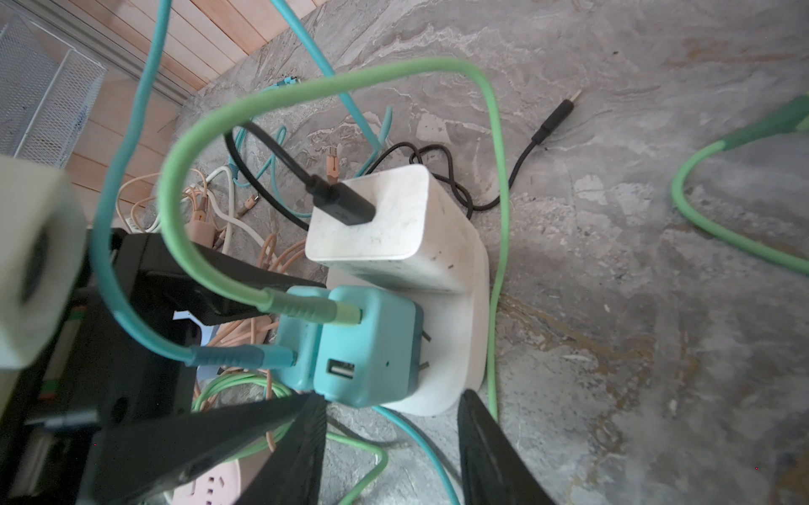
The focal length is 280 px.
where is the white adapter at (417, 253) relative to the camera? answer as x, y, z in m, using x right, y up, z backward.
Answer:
(0.010, -0.002, -0.087)
